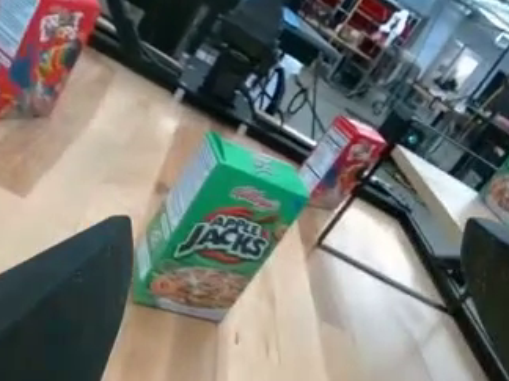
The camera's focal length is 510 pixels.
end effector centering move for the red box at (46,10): Left: 0.176 m, up: 0.022 m.
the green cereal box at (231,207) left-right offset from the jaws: Left: 0.025 m.
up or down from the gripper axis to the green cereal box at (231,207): Down.
